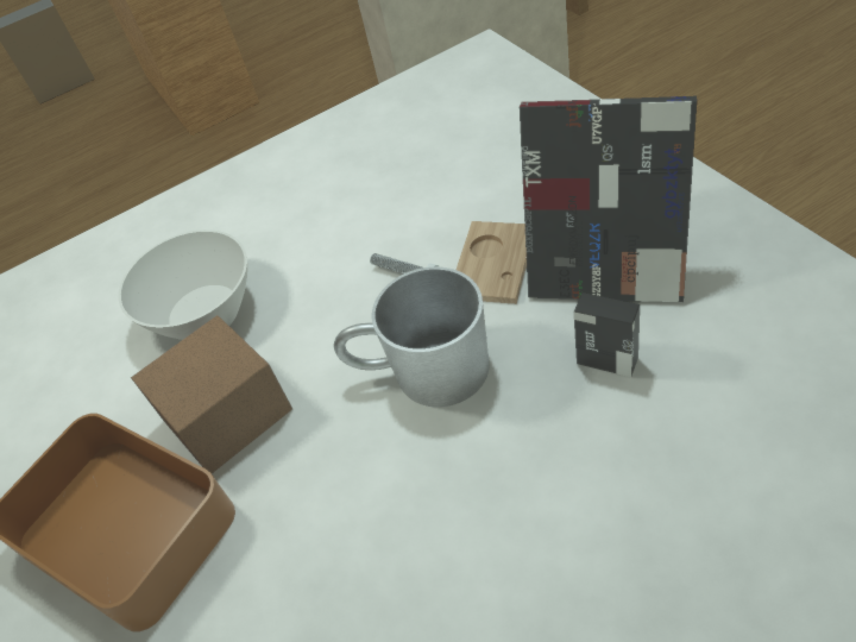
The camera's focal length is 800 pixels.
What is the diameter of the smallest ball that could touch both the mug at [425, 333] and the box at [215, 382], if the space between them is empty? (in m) Approx. 0.05 meters
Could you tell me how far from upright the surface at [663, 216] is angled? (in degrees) Approx. 18°
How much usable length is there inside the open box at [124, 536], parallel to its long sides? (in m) Approx. 0.16 meters
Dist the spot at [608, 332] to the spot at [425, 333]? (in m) Approx. 0.17 meters
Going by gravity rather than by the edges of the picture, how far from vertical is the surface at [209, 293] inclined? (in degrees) Approx. 90°
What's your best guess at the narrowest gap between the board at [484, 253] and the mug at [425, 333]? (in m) Approx. 0.04 meters
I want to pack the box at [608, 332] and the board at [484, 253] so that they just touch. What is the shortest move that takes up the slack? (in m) Approx. 0.08 meters
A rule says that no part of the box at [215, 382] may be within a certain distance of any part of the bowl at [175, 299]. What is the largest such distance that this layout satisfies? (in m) Approx. 0.02 meters
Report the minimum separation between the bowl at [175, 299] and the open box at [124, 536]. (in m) Approx. 0.09 meters
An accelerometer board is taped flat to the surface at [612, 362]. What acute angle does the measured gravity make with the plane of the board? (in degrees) Approx. 0°
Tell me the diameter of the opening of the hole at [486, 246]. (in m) Approx. 0.03 meters
